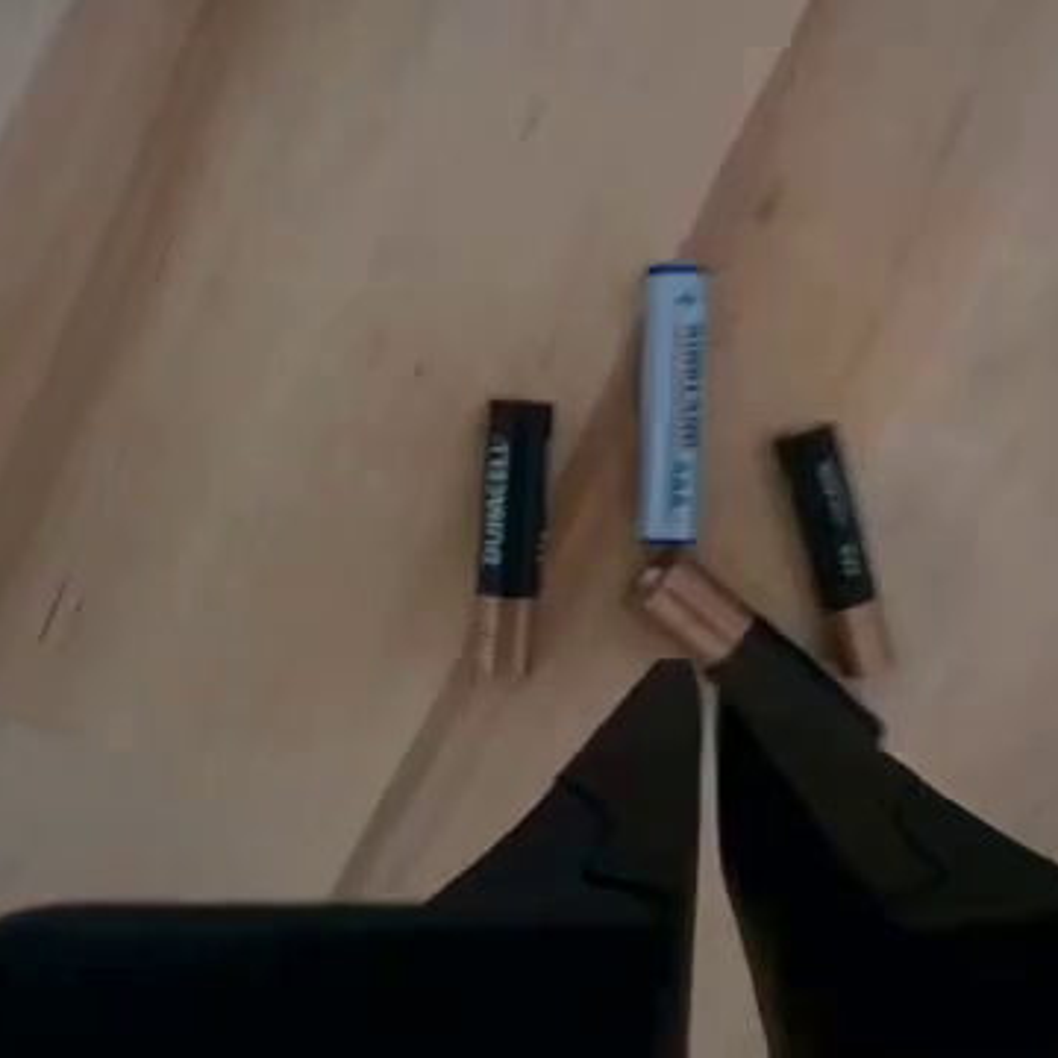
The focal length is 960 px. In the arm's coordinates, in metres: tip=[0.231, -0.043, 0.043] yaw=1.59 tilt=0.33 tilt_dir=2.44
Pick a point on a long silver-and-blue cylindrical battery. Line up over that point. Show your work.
Long silver-and-blue cylindrical battery: pixel (671, 404)
Going straight down, the gripper lands at: (605, 624)
Error right in the picture: about 0.008 m
Error up in the picture: about 0.036 m
Picture right, in the arm's axes = (cos(yaw), sin(yaw)) = (cos(1.59), sin(1.59)) = (-0.019, 1.000)
Picture up, in the arm's axes = (-sin(yaw), cos(yaw)) = (-1.000, -0.019)
Move = error right * picture right + error up * picture up = 0.008 * (-0.019, 1.000) + 0.036 * (-1.000, -0.019) = (-0.036, 0.007) m
Target = tip + move = (0.231, -0.043) + (-0.036, 0.007) = (0.195, -0.036) m
Distance to move = sqrt((-0.036)^2 + 0.007^2) = 0.037 m
Already lined up (within 0.02 m)? 0.037 >= 0.02, so no
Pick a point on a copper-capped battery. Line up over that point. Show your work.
Copper-capped battery: pixel (689, 612)
Going straight down, the gripper lands at: (605, 624)
Error right in the picture: about 0.011 m
Error up in the picture: about 0.003 m
Picture right, in the arm's axes = (cos(yaw), sin(yaw)) = (cos(1.59), sin(1.59)) = (-0.019, 1.000)
Picture up, in the arm's axes = (-sin(yaw), cos(yaw)) = (-1.000, -0.019)
Move = error right * picture right + error up * picture up = 0.011 * (-0.019, 1.000) + 0.003 * (-1.000, -0.019) = (-0.003, 0.011) m
Target = tip + move = (0.231, -0.043) + (-0.003, 0.011) = (0.228, -0.032) m
Distance to move = sqrt((-0.003)^2 + 0.011^2) = 0.011 m
Already lined up (within 0.02 m)? 0.011 < 0.02, so yes
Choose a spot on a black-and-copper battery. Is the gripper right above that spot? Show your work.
Black-and-copper battery: pixel (515, 542)
Going straight down, the gripper lands at: (605, 624)
Error right in the picture: about -0.016 m
Error up in the picture: about 0.014 m
Picture right, in the arm's axes = (cos(yaw), sin(yaw)) = (cos(1.59), sin(1.59)) = (-0.019, 1.000)
Picture up, in the arm's axes = (-sin(yaw), cos(yaw)) = (-1.000, -0.019)
Move = error right * picture right + error up * picture up = -0.016 * (-0.019, 1.000) + 0.014 * (-1.000, -0.019) = (-0.014, -0.016) m
Target = tip + move = (0.231, -0.043) + (-0.014, -0.016) = (0.217, -0.059) m
Distance to move = sqrt((-0.014)^2 + (-0.016)^2) = 0.021 m
Lined up (within 0.02 m)? 0.021 >= 0.02, so no
